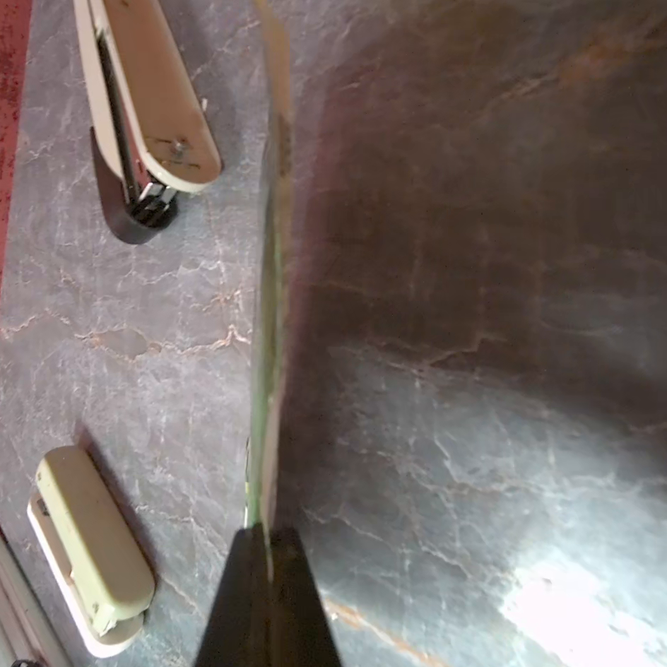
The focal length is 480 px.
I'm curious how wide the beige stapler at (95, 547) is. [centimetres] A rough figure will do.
5 centimetres

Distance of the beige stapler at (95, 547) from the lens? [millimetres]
248 millimetres

